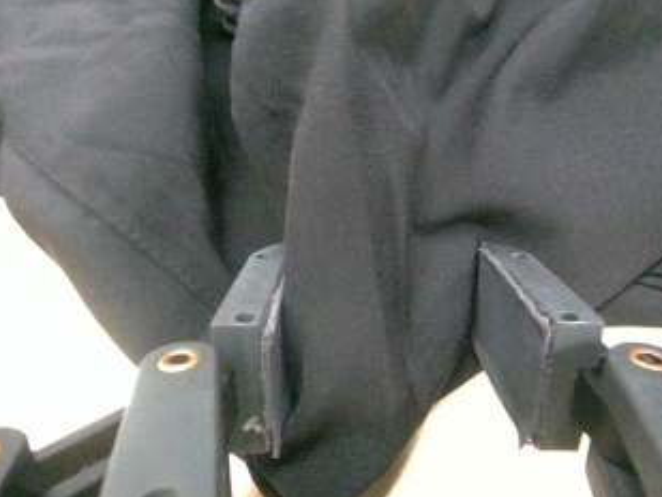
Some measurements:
Q1. If I'm looking through this camera, how far away is the cloth at pixel (360, 208)?
A1. It's roughly 8.3 cm from the lens.

Q2. How much distance separates the camera from the point at (575, 114)?
A2. It's roughly 10.7 cm from the lens.

Q3. depth of the point at (577, 241)
A3. About 10.6 cm.

Q4. Work out how far the point at (138, 159) is from the camera's viewpoint.
A4. That's 10.5 cm.

Q5. Is it more than 5 cm from the camera to the point at (343, 131)?
A5. Yes

Q6. What's the distance to the point at (465, 76) from the camera position?
A6. I'd say 9.7 cm.

Q7. Now find how far the point at (575, 114) is from the point at (328, 423).
A7. Close to 8.9 cm.

Q8. What's the z-distance of the point at (328, 423) from the camera?
A8. 8.4 cm, roughly.

